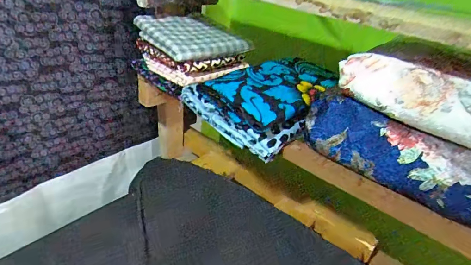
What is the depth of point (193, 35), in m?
0.624
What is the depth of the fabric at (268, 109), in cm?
58.1
